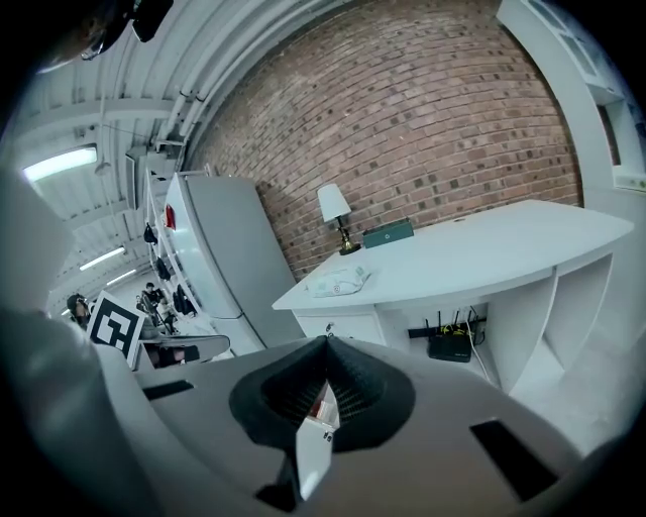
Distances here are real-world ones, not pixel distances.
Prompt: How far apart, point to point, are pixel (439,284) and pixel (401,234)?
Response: ~0.463 m.

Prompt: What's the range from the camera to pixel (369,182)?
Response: ~0.806 m.

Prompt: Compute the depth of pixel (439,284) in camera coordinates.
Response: ~0.279 m.

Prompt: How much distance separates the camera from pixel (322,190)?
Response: ~0.800 m.

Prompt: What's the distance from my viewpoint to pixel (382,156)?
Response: ~0.726 m.

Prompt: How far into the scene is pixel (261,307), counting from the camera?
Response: ~0.903 m.

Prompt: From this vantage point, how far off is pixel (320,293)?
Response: ~0.444 m.

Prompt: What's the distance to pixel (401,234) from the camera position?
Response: ~0.693 m.

